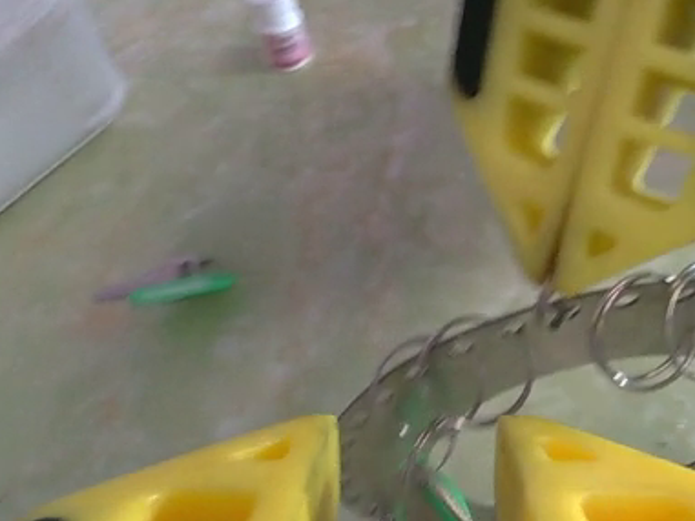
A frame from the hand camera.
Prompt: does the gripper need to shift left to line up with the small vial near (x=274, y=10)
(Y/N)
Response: Y.

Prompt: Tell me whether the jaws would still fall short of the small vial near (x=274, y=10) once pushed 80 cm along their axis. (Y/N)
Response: N.

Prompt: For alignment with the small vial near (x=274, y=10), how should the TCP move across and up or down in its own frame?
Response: Left by 8.5 cm; down by 4.4 cm.

